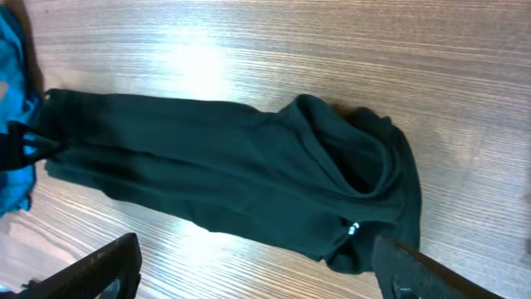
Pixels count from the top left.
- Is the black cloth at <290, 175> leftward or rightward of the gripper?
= right
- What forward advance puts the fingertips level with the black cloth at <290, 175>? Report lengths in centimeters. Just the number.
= 19.5
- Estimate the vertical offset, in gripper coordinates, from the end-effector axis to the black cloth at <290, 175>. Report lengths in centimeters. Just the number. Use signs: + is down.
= 8.4
